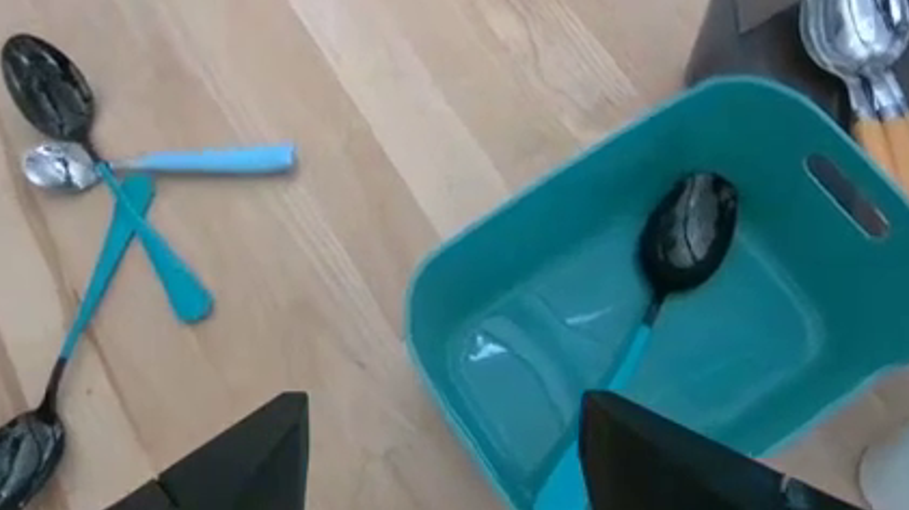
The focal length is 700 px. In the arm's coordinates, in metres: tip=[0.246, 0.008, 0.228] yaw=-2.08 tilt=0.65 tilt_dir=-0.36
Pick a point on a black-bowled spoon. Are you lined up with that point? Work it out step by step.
Black-bowled spoon: pixel (42, 83)
Where the gripper would land if lowered vertically: (450, 474)
Offset right in the image ≈ -0.227 m
Offset up in the image ≈ 0.217 m
Image right, in the arm's axes = (cos(yaw), sin(yaw)) = (cos(-2.08), sin(-2.08)) = (-0.487, -0.873)
Image up, in the arm's axes = (-sin(yaw), cos(yaw)) = (0.873, -0.487)
Move = offset right × image right + offset up × image up = -0.227 × (-0.487, -0.873) + 0.217 × (0.873, -0.487) = (0.300, 0.092) m
Goal = tip + move = (0.246, 0.008) + (0.300, 0.092) = (0.546, 0.100) m
Distance to move = √(0.300² + 0.092²) = 0.314 m
Lined up (within 0.02 m)? 0.314 ≥ 0.02, so no
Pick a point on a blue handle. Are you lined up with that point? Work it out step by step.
Blue handle: pixel (564, 489)
Where the gripper would land if lowered vertically: (450, 474)
Offset right in the image ≈ 0.048 m
Offset up in the image ≈ -0.008 m
Image right, in the arm's axes = (cos(yaw), sin(yaw)) = (cos(-2.08), sin(-2.08)) = (-0.487, -0.873)
Image up, in the arm's axes = (-sin(yaw), cos(yaw)) = (0.873, -0.487)
Move = offset right × image right + offset up × image up = 0.048 × (-0.487, -0.873) + (-0.008) × (0.873, -0.487) = (-0.030, -0.038) m
Goal = tip + move = (0.246, 0.008) + (-0.030, -0.038) = (0.216, -0.030) m
Distance to move = √((-0.030)² + (-0.038)²) = 0.048 m
Lined up (within 0.02 m)? 0.048 ≥ 0.02, so no
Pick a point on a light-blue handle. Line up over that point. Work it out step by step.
Light-blue handle: pixel (210, 160)
Where the gripper would land if lowered vertically: (450, 474)
Offset right in the image ≈ -0.131 m
Offset up in the image ≈ 0.172 m
Image right, in the arm's axes = (cos(yaw), sin(yaw)) = (cos(-2.08), sin(-2.08)) = (-0.487, -0.873)
Image up, in the arm's axes = (-sin(yaw), cos(yaw)) = (0.873, -0.487)
Move = offset right × image right + offset up × image up = -0.131 × (-0.487, -0.873) + 0.172 × (0.873, -0.487) = (0.214, 0.031) m
Goal = tip + move = (0.246, 0.008) + (0.214, 0.031) = (0.460, 0.039) m
Distance to move = √(0.214² + 0.031²) = 0.216 m
Lined up before moving (within 0.02 m)? 0.216 ≥ 0.02, so no
